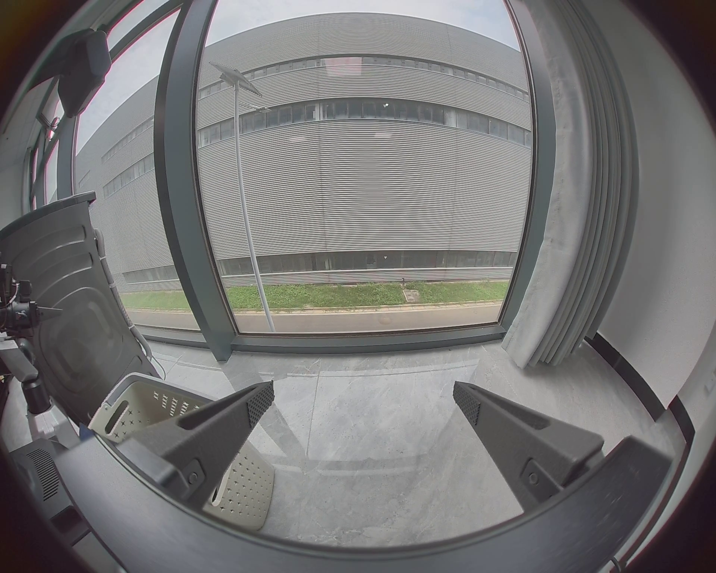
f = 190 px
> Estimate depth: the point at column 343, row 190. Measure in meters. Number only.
0.646
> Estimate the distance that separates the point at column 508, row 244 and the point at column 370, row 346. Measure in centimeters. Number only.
79.5
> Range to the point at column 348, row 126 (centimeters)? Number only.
54.6
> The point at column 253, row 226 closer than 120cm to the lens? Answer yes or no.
yes
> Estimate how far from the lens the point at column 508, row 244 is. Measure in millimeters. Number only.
749
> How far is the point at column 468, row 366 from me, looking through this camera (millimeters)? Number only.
754
